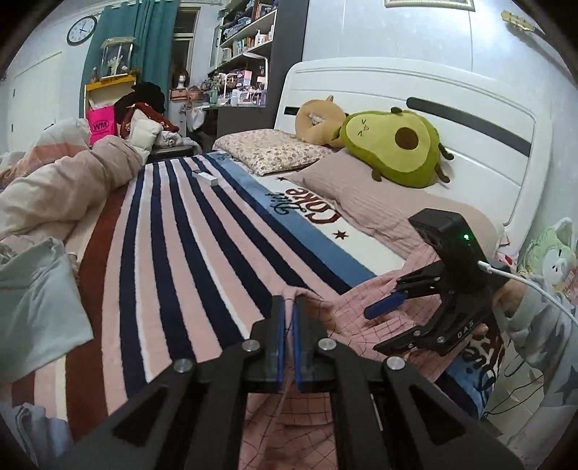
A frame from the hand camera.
Figure out whether the small white box at (x=205, y=178) or the avocado plush at (x=393, y=148) is nearer the camera.
A) the small white box B) the avocado plush

B

Depth-wise, which is further back, the spot at (x=227, y=180) or the striped bed blanket at (x=187, y=253)?
A) the spot at (x=227, y=180) B) the striped bed blanket at (x=187, y=253)

A

Is the spot at (x=415, y=115) nearer the camera than the spot at (x=141, y=238) is?
A) No B) Yes

A

So how far is the striped bed blanket at (x=187, y=253) from the avocado plush at (x=393, y=148)?
A) 34.7 centimetres B) 65.7 centimetres

B

Would you say the spot at (x=218, y=205) or the spot at (x=410, y=337) is farther from the camera?
A) the spot at (x=410, y=337) B) the spot at (x=218, y=205)

B

Please compare the spot at (x=332, y=116) and the spot at (x=465, y=151) and say which is nearer to the camera.
A) the spot at (x=465, y=151) B) the spot at (x=332, y=116)

A

Could you work out the distance between the spot at (x=415, y=115) and the spot at (x=218, y=205)?
A) 24.0 centimetres B) 71.8 centimetres C) 41.5 centimetres D) 13.9 centimetres

B

